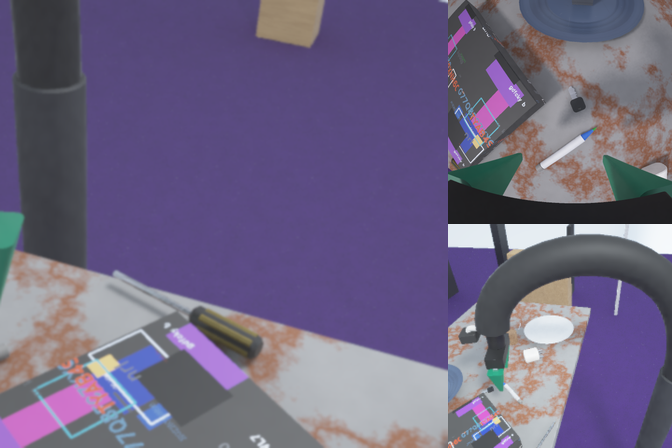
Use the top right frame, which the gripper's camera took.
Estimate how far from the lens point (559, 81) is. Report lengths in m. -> 0.19
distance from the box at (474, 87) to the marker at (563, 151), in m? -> 0.15
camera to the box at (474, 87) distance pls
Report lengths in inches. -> 6
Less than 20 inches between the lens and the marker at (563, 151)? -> Yes.
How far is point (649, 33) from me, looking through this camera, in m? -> 0.17
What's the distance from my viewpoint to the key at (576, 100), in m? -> 0.19
